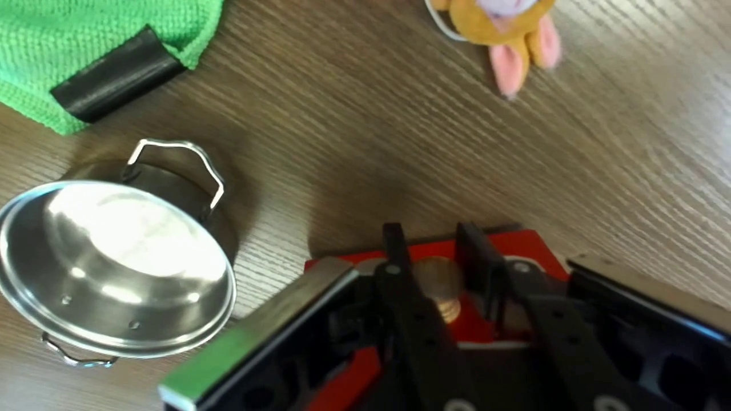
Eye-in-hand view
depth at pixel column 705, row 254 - 9.0 inches
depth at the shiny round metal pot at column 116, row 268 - 8.5 inches
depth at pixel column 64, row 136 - 7.0 inches
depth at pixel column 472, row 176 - 7.8 inches
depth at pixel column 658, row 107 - 7.2 inches
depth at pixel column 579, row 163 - 7.7 inches
